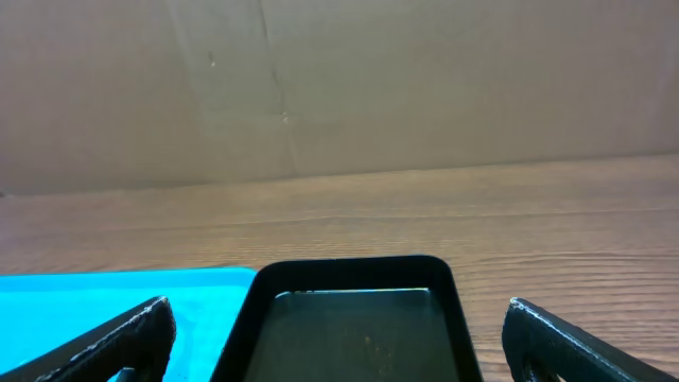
[INFO] Image-frame vertical shift to point the gripper at the black tray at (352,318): down
[INFO] the black tray distance along gripper axis: 17.2 cm
[INFO] left or right from the fingertips to the black tray: right
